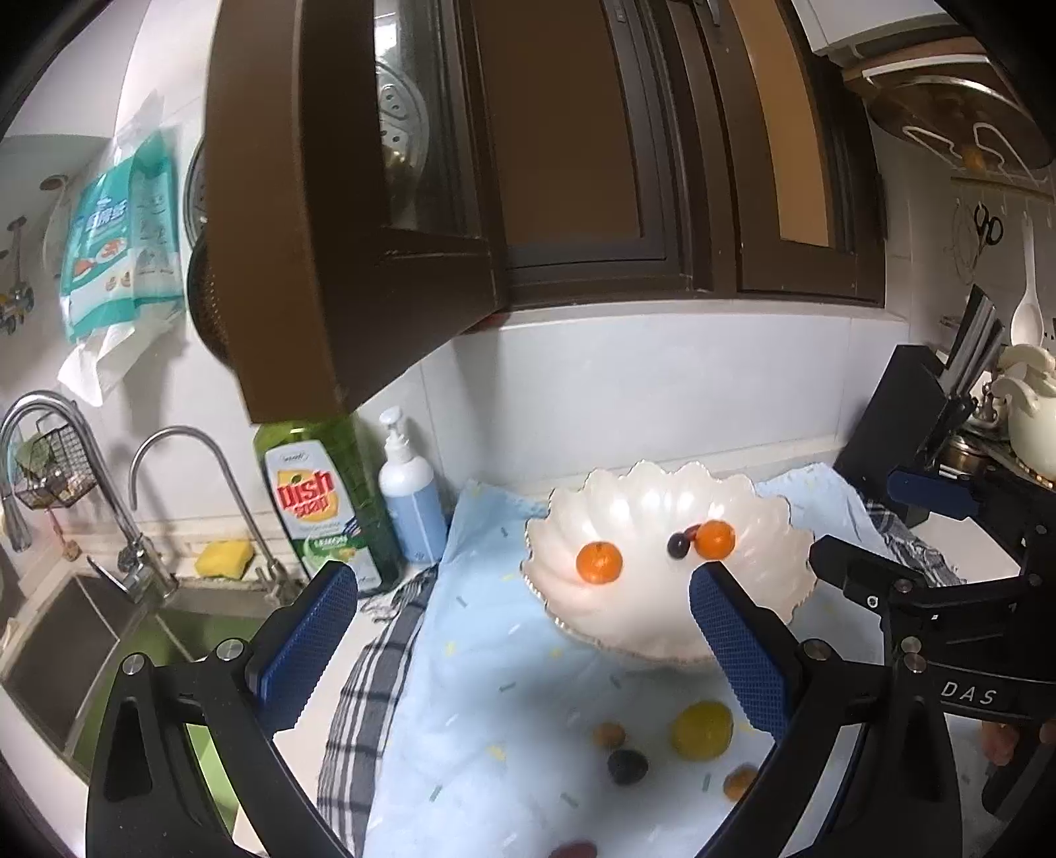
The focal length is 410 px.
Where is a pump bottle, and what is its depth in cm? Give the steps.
Location: (413, 495)
Endpoints: (383, 496), (435, 478)
Size in the image = sqrt((435 - 383)^2 + (496 - 478)^2) = 55 px
Real size: about 5.9 cm
Distance from the camera = focal length * real size / size in the image = 410 * 5.9 / 55 = 44.0 cm
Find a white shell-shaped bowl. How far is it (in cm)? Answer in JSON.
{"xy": [667, 626], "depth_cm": 33.0}
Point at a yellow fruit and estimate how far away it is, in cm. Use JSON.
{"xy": [701, 730], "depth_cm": 20.4}
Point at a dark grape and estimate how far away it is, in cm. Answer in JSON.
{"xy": [678, 546], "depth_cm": 40.0}
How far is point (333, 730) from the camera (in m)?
0.26
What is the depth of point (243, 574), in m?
0.46
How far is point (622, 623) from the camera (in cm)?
34.1
